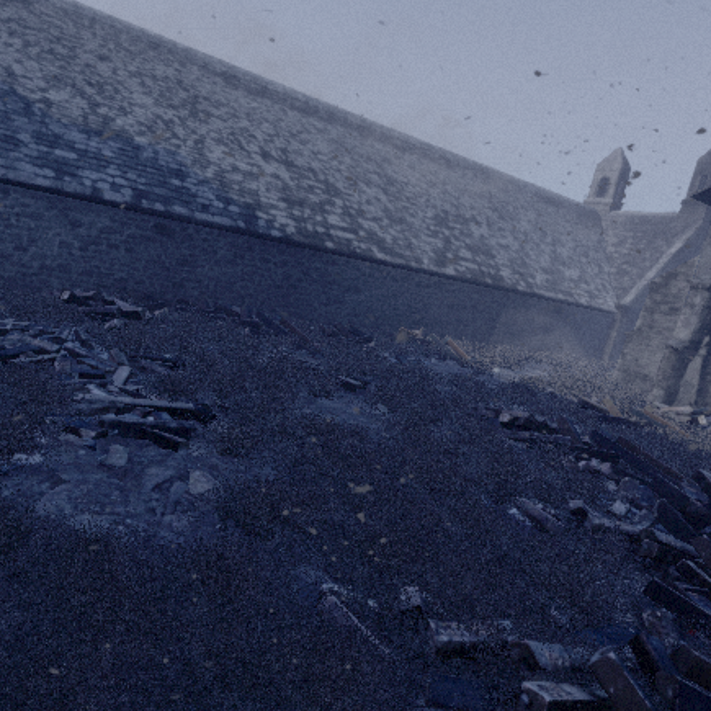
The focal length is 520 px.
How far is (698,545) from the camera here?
6.13 meters

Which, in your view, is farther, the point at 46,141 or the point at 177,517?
the point at 46,141

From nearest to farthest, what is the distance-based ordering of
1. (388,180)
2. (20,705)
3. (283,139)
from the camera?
1. (20,705)
2. (283,139)
3. (388,180)

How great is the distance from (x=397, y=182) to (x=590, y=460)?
16266mm

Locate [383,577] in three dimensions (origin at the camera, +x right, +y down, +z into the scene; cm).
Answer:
(19, 178, 443)

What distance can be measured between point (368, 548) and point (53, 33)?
17731 mm

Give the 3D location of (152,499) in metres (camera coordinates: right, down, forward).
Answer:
(-1.96, 1.37, 4.90)

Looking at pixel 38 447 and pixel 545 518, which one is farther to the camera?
pixel 545 518

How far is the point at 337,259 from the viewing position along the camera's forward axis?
56.7 ft

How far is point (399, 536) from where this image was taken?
473 cm

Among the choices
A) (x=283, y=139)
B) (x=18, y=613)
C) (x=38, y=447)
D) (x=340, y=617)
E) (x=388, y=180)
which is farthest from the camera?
(x=388, y=180)

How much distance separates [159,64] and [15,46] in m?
4.86

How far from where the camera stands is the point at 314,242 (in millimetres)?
16394

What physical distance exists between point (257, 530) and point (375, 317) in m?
14.9

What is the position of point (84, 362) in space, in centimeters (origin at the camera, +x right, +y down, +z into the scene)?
(-446, 10, 812)

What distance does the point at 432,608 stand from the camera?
4.04 m

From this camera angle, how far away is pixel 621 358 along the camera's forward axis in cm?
2010

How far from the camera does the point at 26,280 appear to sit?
471 inches

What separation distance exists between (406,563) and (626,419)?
33.5ft

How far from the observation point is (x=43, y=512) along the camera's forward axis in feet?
14.0

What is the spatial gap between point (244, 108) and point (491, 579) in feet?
60.6

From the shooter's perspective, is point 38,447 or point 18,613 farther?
point 38,447

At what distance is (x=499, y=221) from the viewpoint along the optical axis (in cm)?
2587
